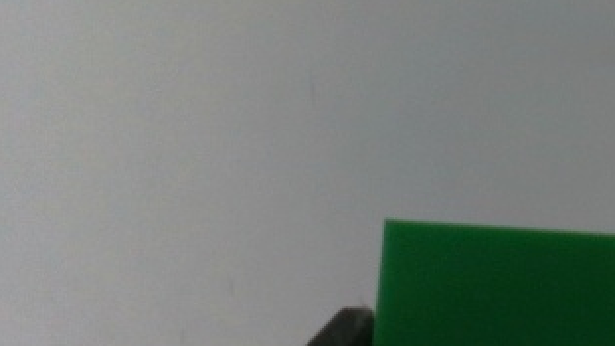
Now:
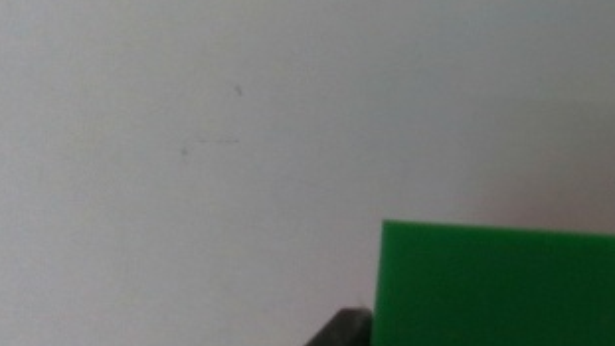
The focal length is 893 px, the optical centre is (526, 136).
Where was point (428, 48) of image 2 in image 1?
hidden
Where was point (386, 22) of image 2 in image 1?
[356, 222]
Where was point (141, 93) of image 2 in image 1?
[148, 277]
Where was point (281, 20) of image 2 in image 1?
[269, 218]
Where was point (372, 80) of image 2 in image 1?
[342, 269]
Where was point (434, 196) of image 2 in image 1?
out of view
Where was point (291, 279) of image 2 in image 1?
out of view
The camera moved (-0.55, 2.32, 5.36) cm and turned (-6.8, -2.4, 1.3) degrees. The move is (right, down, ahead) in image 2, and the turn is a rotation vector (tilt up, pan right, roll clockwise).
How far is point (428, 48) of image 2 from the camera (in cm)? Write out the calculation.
Match in image 1: hidden, so can't triangulate
Estimated depth ≈ 22.4 cm
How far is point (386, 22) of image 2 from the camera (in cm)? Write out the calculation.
Match in image 1: (356, 222)
Lens distortion: small
Corrected for the turn = (356, 222) rotated by (6.8, 2.4, -1.3) degrees = (396, 119)
Shift in y = 119 - 22 = 97 px
Pixels from centre = 119 - 136 = -17 px
Depth = (focal length · move down - pixels from centre · move ahead) / shift = (893 · 2.32 - (-17) · 5.36) / 97 = (2071.76 - (-91.12)) / 97 = 2162.88 / 97 = 22.3 cm
